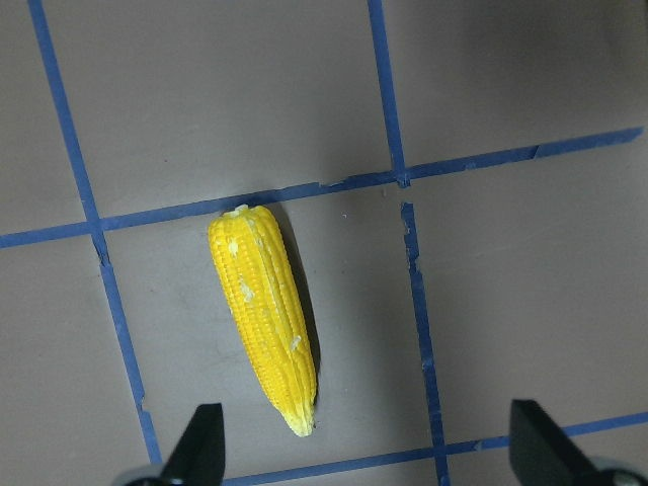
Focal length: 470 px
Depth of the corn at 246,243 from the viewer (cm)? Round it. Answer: 32 centimetres.
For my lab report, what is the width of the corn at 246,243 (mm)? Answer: Around 48 millimetres across.
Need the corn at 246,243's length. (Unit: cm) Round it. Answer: About 18 centimetres.
